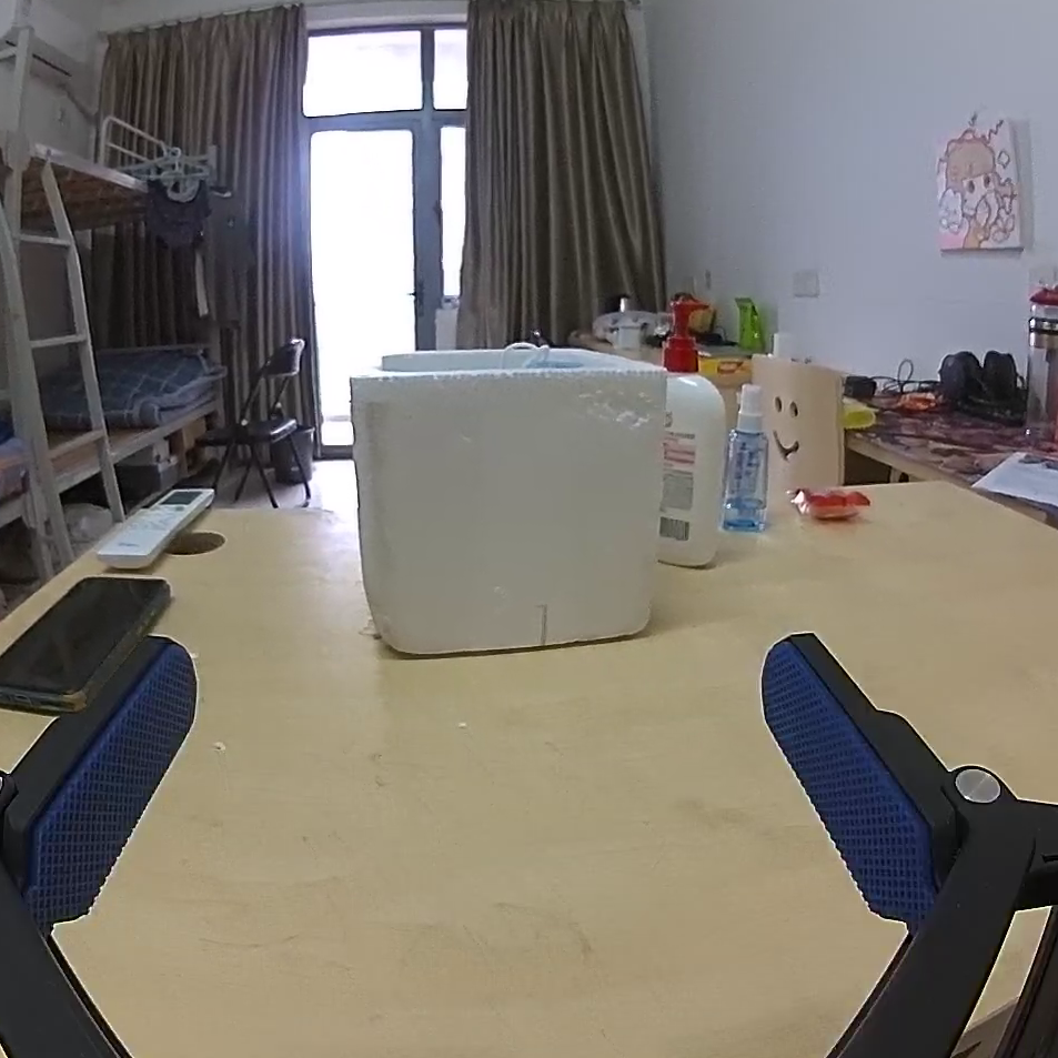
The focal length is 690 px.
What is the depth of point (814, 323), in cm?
208.7
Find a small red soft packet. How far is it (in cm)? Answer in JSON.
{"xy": [832, 504], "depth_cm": 57.6}
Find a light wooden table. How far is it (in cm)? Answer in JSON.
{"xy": [472, 832], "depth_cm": 23.8}
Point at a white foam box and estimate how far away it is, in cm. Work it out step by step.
Position in the image: (511, 501)
Edge pixels: (358, 507), (660, 491)
Apparent size = √((660 − 358)² + (507 − 491)²) = 302 px
Actual size ≈ 16.5 cm
Distance from the camera = focal length × actual size ÷ apparent size = 690 × 16.5 ÷ 302 = 37.7 cm
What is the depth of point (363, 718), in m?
0.318
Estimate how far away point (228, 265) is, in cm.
341.5
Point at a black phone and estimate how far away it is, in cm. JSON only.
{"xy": [78, 645], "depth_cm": 34.5}
